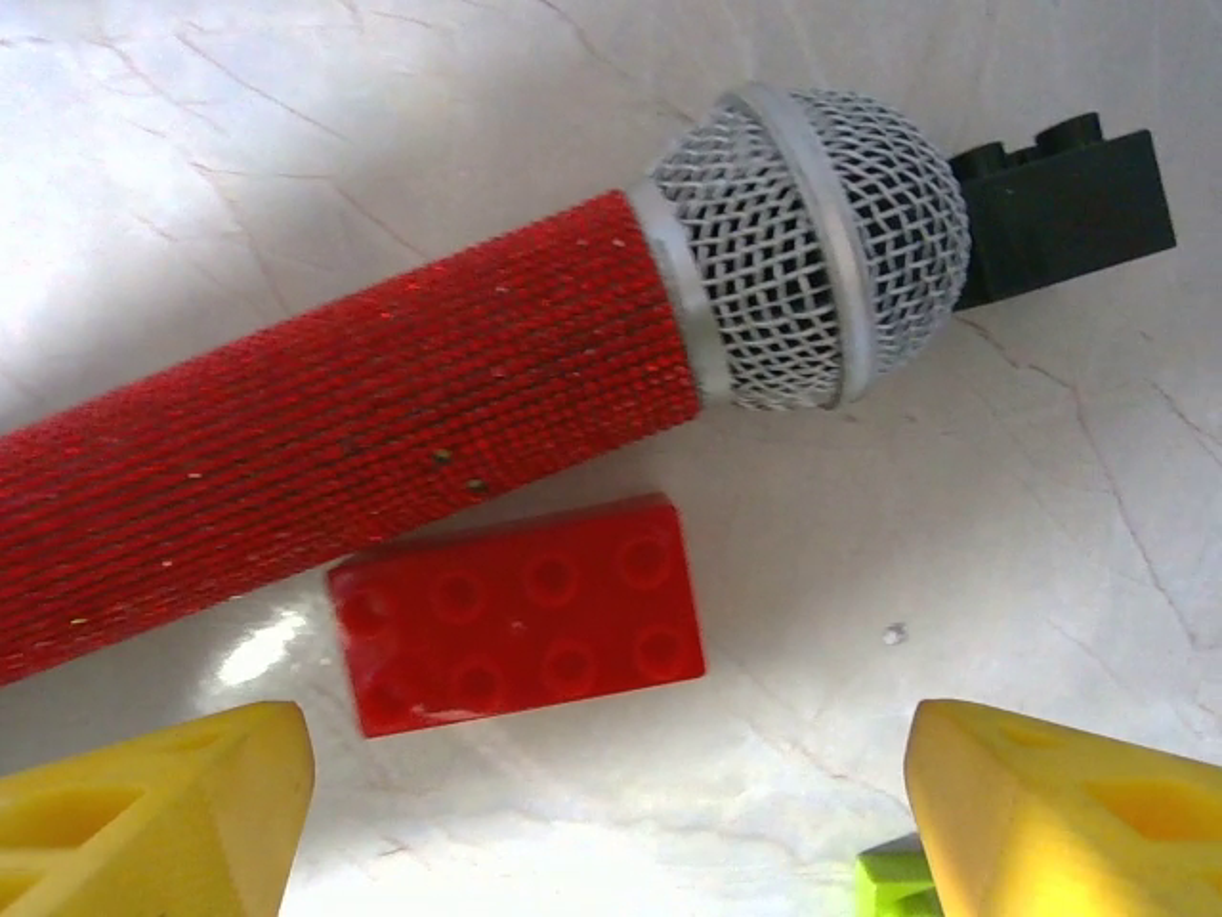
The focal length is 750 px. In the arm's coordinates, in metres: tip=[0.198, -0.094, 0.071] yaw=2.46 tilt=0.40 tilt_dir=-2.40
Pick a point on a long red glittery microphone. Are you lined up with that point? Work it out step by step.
Long red glittery microphone: pixel (363, 432)
Going straight down, the gripper lands at: (590, 646)
Offset right in the picture ~ -0.034 m
Offset up in the picture ~ 0.038 m
Picture right, in the arm's axes = (cos(yaw), sin(yaw)) = (cos(2.46), sin(2.46)) = (-0.777, 0.630)
Picture up, in the arm's axes = (-sin(yaw), cos(yaw)) = (-0.630, -0.777)
Move = offset right * picture right + offset up * picture up = -0.034 * (-0.777, 0.630) + 0.038 * (-0.630, -0.777) = (0.002, -0.051) m
New position = tip + move = (0.198, -0.094) + (0.002, -0.051) = (0.200, -0.145) m
Distance to move = sqrt(0.002**2 + (-0.051)**2) = 0.051 m
Lined up (within 0.02 m)? 0.051 >= 0.02, so no
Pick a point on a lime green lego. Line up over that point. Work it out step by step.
Lime green lego: pixel (894, 881)
Going straight down, the gripper lands at: (590, 646)
Offset right in the picture ~ 0.060 m
Offset up in the picture ~ -0.052 m
Picture right, in the arm's axes = (cos(yaw), sin(yaw)) = (cos(2.46), sin(2.46)) = (-0.777, 0.630)
Picture up, in the arm's axes = (-sin(yaw), cos(yaw)) = (-0.630, -0.777)
Move = offset right * picture right + offset up * picture up = 0.060 * (-0.777, 0.630) + (-0.052) * (-0.630, -0.777) = (-0.014, 0.078) m
New position = tip + move = (0.198, -0.094) + (-0.014, 0.078) = (0.184, -0.016) m
Distance to move = sqrt((-0.014)**2 + 0.078**2) = 0.079 m
Lined up before the move (within 0.02 m)? 0.079 >= 0.02, so no
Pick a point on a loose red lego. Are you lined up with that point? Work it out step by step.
Loose red lego: pixel (516, 642)
Going straight down, the gripper lands at: (590, 646)
Offset right in the picture ~ -0.013 m
Offset up in the picture ~ 0.001 m
Picture right, in the arm's axes = (cos(yaw), sin(yaw)) = (cos(2.46), sin(2.46)) = (-0.777, 0.630)
Picture up, in the arm's axes = (-sin(yaw), cos(yaw)) = (-0.630, -0.777)
Move = offset right * picture right + offset up * picture up = -0.013 * (-0.777, 0.630) + 0.001 * (-0.630, -0.777) = (0.009, -0.009) m
New position = tip + move = (0.198, -0.094) + (0.009, -0.009) = (0.207, -0.103) m
Distance to move = sqrt(0.009**2 + (-0.009)**2) = 0.013 m
Lined up (within 0.02 m)? 0.013 < 0.02, so yes
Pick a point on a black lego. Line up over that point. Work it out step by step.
Black lego: pixel (1070, 193)
Going straight down, the gripper lands at: (590, 646)
Offset right in the picture ~ 0.073 m
Offset up in the picture ~ 0.075 m
Picture right, in the arm's axes = (cos(yaw), sin(yaw)) = (cos(2.46), sin(2.46)) = (-0.777, 0.630)
Picture up, in the arm's axes = (-sin(yaw), cos(yaw)) = (-0.630, -0.777)
Move = offset right * picture right + offset up * picture up = 0.073 * (-0.777, 0.630) + 0.075 * (-0.630, -0.777) = (-0.104, -0.012) m
New position = tip + move = (0.198, -0.094) + (-0.104, -0.012) = (0.094, -0.106) m
Distance to move = sqrt((-0.104)**2 + (-0.012)**2) = 0.105 m
Lined up before the move (within 0.02 m)? 0.105 >= 0.02, so no
